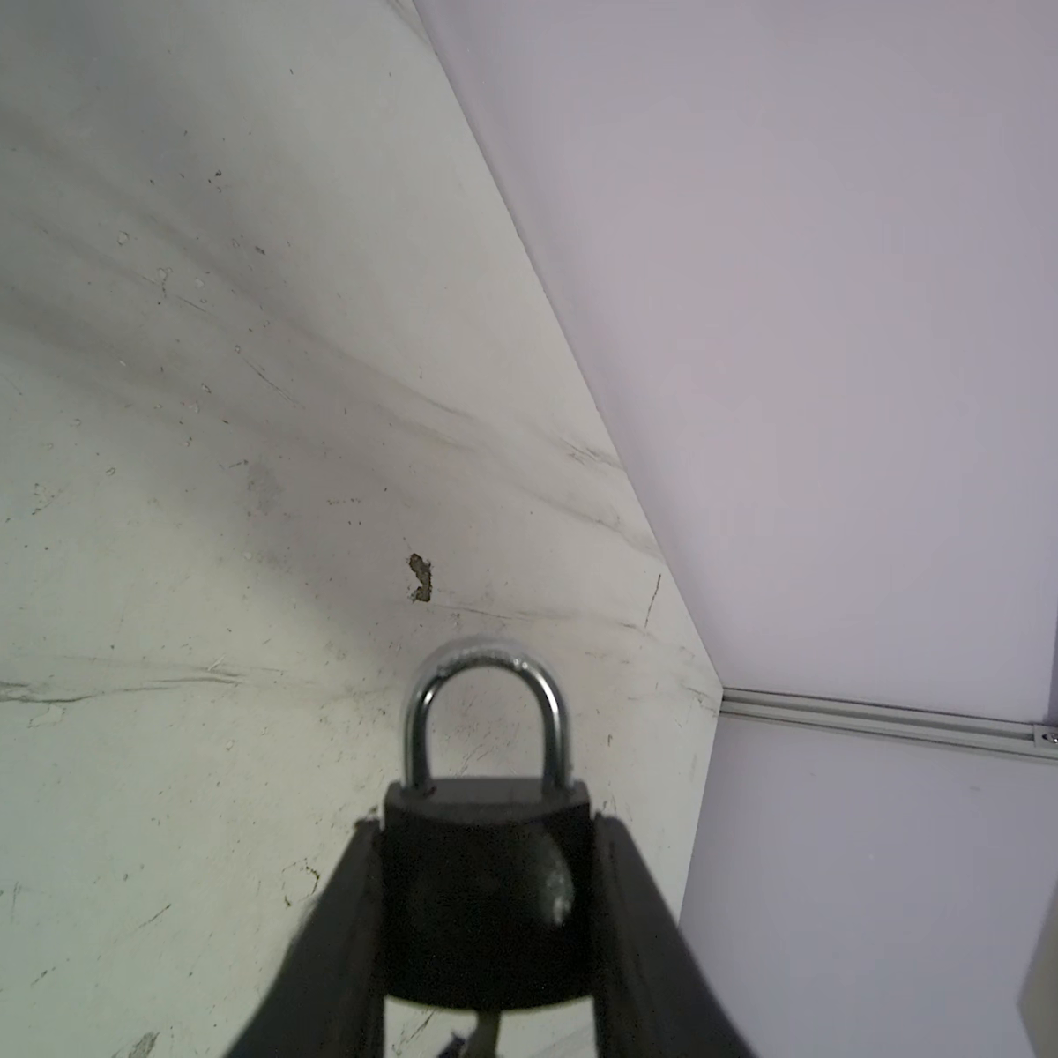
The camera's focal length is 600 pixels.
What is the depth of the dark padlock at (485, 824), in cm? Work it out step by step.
Actual span: about 3.0 cm
Opposite edges: (384, 823), (592, 826)
Span in the image = sqrt((592 - 384)^2 + (826 - 823)^2) = 208 px
Depth = focal length * actual span / span in the image = 600 * 3.0 / 208 = 8.7 cm
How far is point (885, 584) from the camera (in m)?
0.633
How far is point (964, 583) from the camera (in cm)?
59.2
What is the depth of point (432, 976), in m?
0.083
